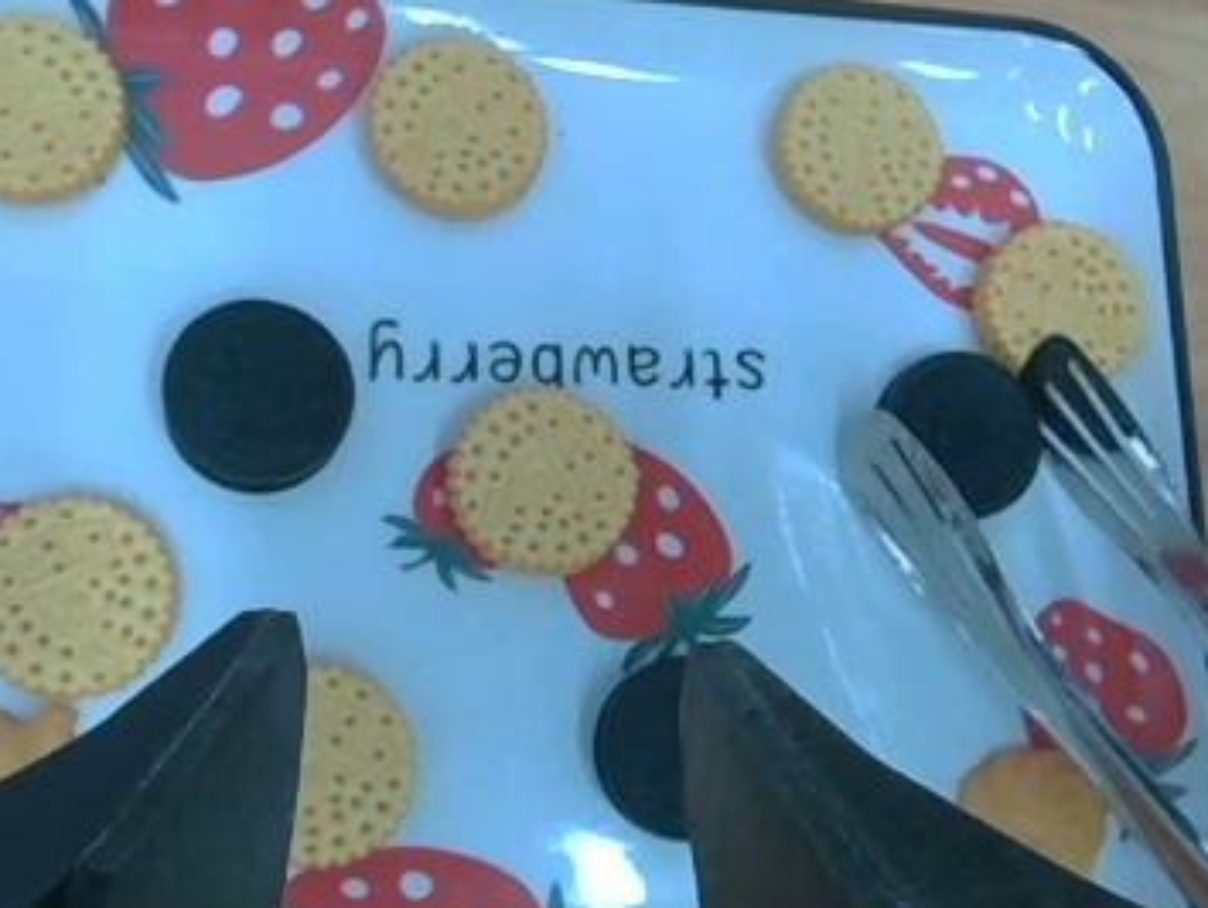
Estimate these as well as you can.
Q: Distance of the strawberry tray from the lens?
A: 39.6 cm
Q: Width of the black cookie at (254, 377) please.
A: 4.6 cm
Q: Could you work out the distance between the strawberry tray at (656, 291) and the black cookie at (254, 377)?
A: 11.1 cm
